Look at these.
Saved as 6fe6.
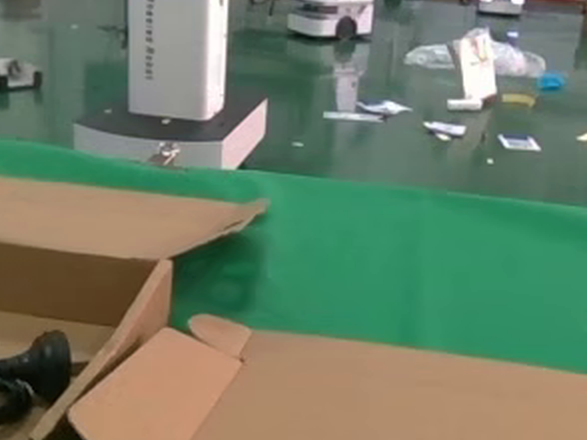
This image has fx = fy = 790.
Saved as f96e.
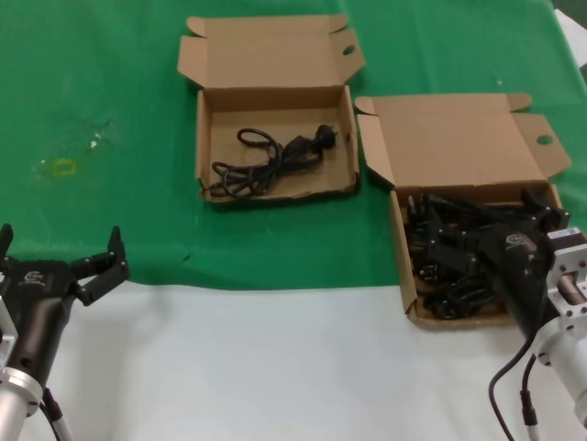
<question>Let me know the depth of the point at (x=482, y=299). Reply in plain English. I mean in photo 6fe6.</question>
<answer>Roughly 0.58 m.</answer>
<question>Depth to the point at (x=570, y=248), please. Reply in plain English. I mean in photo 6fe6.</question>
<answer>It's about 0.67 m away.</answer>
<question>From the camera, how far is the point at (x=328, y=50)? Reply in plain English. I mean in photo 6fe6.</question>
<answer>Close to 5.25 m.</answer>
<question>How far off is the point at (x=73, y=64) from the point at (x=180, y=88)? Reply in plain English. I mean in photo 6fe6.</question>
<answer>Estimated: 2.19 m.</answer>
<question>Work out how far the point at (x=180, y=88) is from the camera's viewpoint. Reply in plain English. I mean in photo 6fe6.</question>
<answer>Roughly 2.66 m from the viewpoint.</answer>
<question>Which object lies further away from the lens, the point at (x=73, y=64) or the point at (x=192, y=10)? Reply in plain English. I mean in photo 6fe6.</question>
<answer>Probably the point at (x=73, y=64).</answer>
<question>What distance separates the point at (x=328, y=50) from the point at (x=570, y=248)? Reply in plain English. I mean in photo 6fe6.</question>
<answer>It comes to 4.72 m.</answer>
